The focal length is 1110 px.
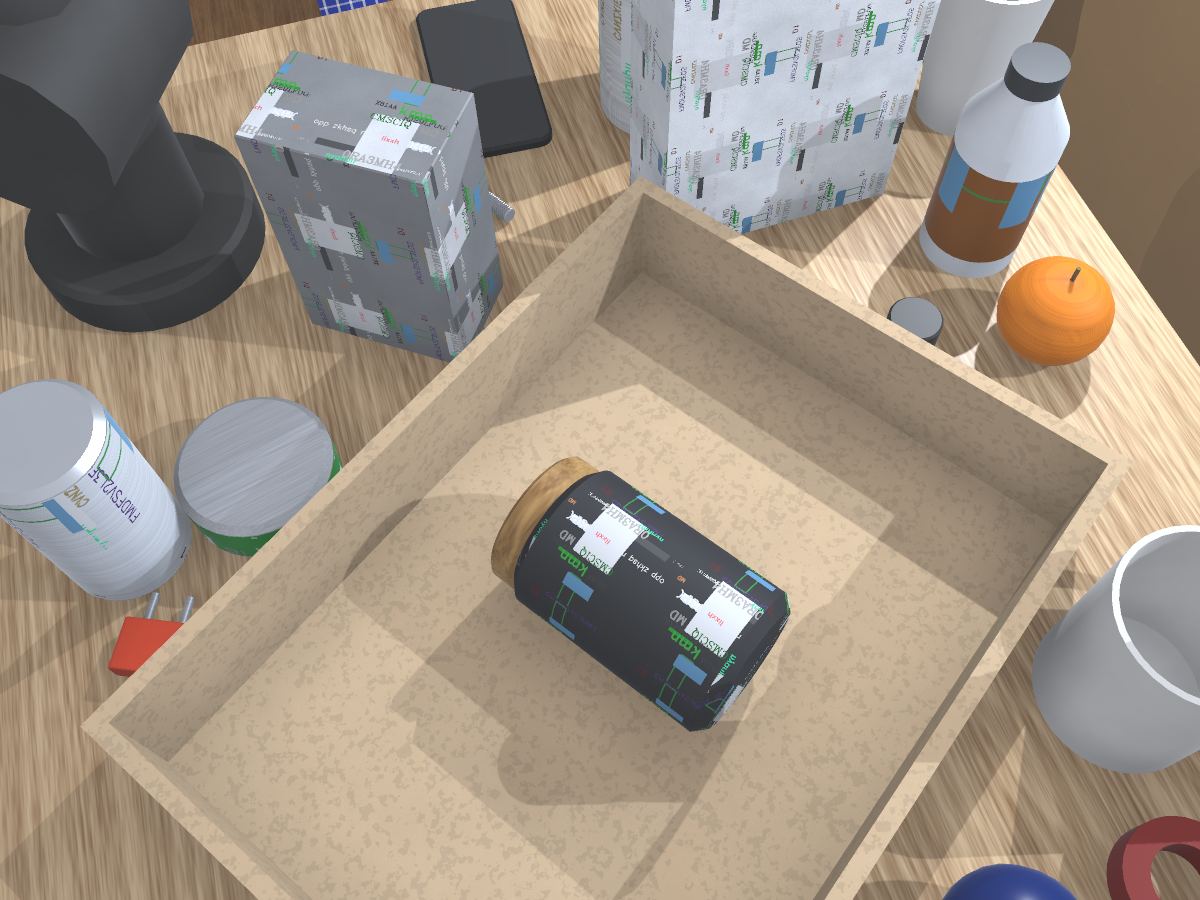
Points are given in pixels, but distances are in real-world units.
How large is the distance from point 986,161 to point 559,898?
441 millimetres

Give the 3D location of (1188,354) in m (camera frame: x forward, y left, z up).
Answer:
(0.653, -0.347, 0.056)

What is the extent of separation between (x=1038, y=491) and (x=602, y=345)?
0.257 meters

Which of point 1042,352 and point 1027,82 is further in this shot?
point 1042,352

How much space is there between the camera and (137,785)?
21.34 inches

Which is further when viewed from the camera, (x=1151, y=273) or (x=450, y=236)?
(x=1151, y=273)

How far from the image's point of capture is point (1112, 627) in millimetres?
467

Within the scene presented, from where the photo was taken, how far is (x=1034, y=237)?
0.697m

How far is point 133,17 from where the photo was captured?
22.00 inches

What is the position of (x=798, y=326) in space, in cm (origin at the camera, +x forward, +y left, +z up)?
(61.9, -11.1, 6.9)

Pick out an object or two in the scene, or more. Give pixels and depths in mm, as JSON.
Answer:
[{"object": "jar", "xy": [639, 590], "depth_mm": 501}, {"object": "can", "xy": [252, 470], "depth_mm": 586}]

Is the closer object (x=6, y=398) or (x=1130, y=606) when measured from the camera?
(x=6, y=398)

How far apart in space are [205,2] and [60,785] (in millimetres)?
1807

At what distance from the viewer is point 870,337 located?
0.583 m

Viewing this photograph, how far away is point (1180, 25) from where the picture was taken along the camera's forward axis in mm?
893

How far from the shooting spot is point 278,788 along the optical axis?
1.762ft

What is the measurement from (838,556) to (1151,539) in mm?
158

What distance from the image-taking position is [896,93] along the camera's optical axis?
637mm
